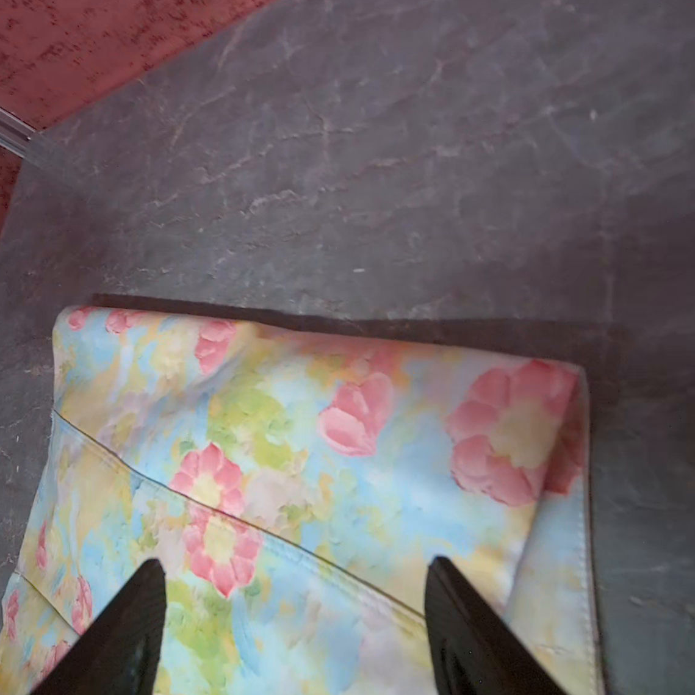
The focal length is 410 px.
[INFO] the cloth located at x=280, y=437 sideways distance from gripper: left by 0.2 inches
[INFO] jaw tips to the cloth located at x=280, y=437 forward along the gripper's pointing direction: 3.7 inches
